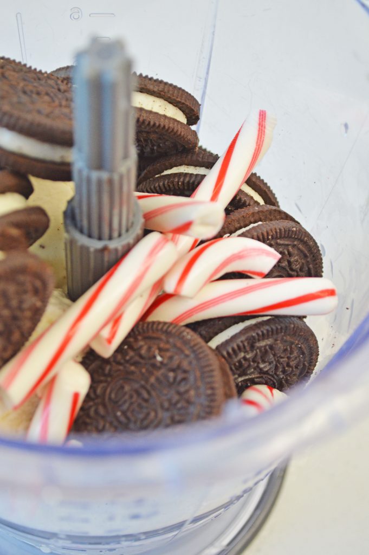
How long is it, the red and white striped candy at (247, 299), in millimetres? It comes to about 60 millimetres.
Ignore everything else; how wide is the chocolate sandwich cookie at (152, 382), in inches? Just about 1.6 inches.
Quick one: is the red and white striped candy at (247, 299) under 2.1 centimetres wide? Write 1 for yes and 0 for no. 1
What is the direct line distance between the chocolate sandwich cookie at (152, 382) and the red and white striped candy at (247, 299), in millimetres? Just about 45 millimetres.
